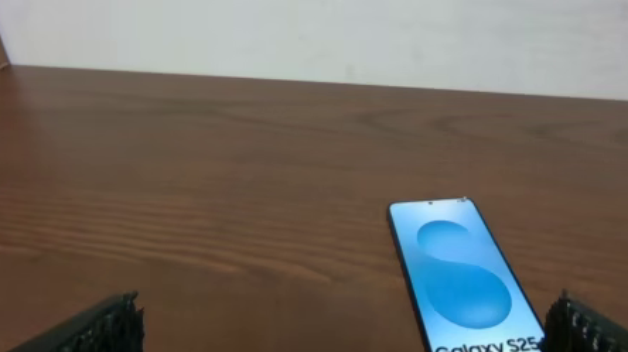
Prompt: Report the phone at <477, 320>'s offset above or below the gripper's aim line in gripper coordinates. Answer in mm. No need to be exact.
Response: 146 down

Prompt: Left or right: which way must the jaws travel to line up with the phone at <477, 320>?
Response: right

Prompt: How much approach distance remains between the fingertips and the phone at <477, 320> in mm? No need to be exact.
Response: 144

